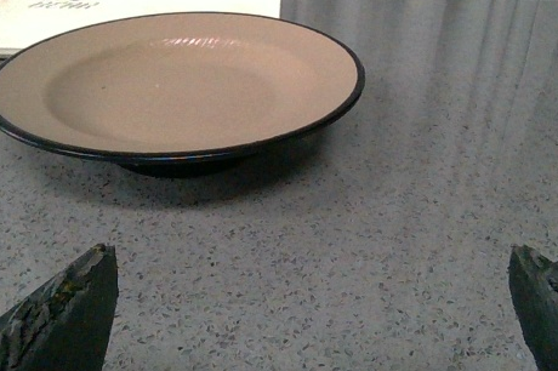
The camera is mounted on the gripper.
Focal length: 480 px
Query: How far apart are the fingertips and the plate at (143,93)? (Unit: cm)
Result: Looks like 26.5 cm.
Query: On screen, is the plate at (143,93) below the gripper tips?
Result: No.
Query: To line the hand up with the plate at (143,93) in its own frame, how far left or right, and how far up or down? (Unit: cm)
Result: Move 9.3 cm to the left and 6.6 cm down.
